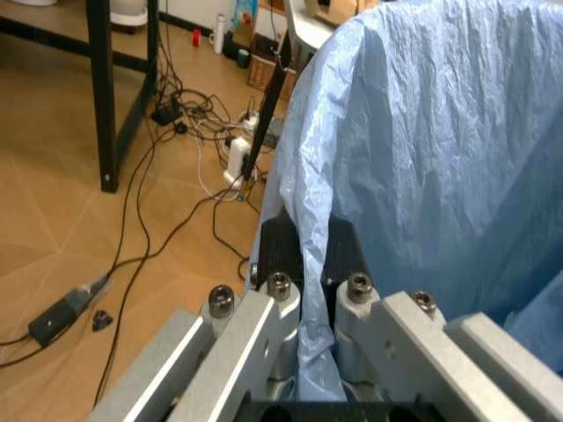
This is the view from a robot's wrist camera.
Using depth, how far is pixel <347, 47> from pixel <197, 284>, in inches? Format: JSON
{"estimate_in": 38.1}

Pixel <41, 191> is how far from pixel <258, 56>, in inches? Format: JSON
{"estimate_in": 57.6}

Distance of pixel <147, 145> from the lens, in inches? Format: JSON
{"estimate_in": 53.9}

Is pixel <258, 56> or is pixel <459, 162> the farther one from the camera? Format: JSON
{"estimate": "pixel <258, 56>"}

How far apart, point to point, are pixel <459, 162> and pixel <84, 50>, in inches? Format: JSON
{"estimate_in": 73.4}

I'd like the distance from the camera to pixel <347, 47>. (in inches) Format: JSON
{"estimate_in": 4.7}

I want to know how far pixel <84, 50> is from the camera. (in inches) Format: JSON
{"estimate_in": 58.8}

